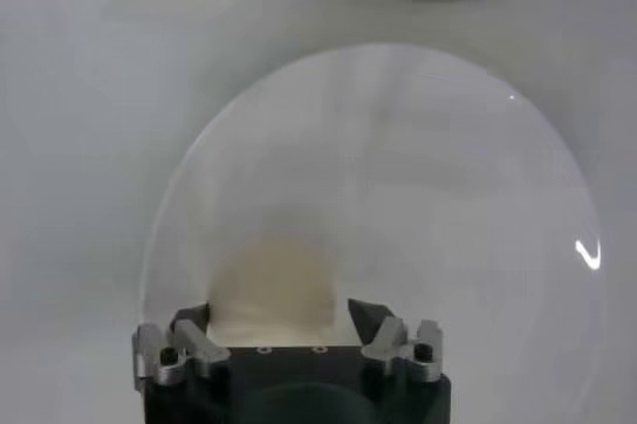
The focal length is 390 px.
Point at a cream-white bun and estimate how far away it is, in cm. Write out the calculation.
Location: (274, 287)
Edge pixels: (209, 290), (336, 290)
Apparent size = 336 - 209 = 127 px
Physical size ≈ 8.3 cm
Depth = focal length · physical size / apparent size = 390 · 8.3 / 127 = 25.5 cm
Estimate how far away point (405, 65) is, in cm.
23.8
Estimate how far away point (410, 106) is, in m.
0.248
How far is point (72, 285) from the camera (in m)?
0.231
